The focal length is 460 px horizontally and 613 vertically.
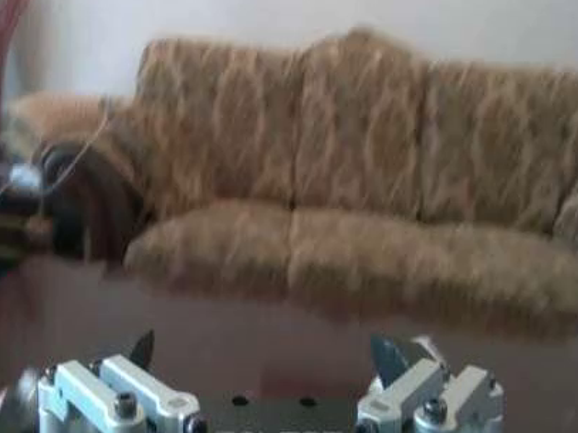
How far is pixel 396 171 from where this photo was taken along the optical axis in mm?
1971

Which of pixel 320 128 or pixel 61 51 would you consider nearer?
pixel 320 128

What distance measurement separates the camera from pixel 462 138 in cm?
195.7

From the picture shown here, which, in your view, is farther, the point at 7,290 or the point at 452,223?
the point at 452,223

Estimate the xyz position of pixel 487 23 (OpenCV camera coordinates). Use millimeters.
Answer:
(919, -679, 2222)

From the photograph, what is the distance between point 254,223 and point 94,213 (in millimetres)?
550

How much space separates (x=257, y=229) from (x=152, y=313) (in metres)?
0.731

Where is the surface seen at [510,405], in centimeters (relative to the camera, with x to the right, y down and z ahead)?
(32.7, 21.0, 73.1)

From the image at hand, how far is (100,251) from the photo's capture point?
1472 mm

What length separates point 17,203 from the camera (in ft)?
4.979

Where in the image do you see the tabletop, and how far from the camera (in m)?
(249, 334), 0.836 m

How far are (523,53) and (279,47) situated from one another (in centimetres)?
113.6

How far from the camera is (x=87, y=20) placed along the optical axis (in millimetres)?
2222

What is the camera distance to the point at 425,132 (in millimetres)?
1987

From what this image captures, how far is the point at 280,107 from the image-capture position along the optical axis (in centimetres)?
198.3

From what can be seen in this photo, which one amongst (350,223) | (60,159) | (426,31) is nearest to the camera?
(60,159)

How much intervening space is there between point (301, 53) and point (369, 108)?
35.9cm

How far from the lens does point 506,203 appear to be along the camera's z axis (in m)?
1.940
